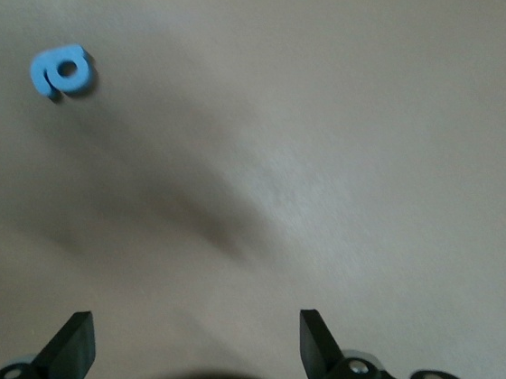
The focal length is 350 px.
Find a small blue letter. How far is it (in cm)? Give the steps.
Position in the image: (49, 80)
Edges: (32, 78), (90, 64)
Size in pixels = √((90 − 32)² + (78 − 64)²) = 60 px
True size ≈ 3.4 cm
Depth = focal length × true size / size in pixels = 350 × 3.4 / 60 = 19.8 cm
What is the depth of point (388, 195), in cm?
22.1
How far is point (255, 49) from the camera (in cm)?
20.7
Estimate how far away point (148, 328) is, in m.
0.225
